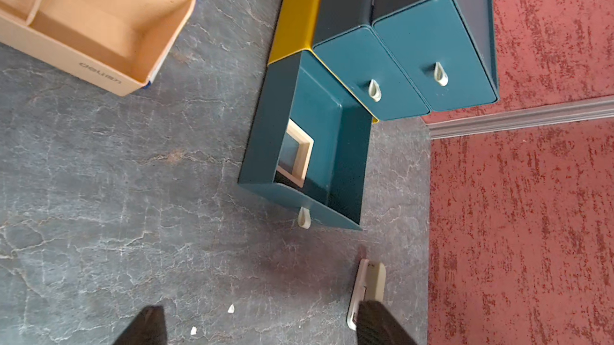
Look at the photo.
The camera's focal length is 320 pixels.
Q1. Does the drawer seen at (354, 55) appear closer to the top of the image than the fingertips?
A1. Yes.

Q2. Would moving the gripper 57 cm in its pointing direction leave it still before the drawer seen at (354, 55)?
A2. No.

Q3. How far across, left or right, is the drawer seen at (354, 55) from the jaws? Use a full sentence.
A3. The side-to-side move that centers the gripper on the drawer seen at (354, 55) is 10.6 cm right.

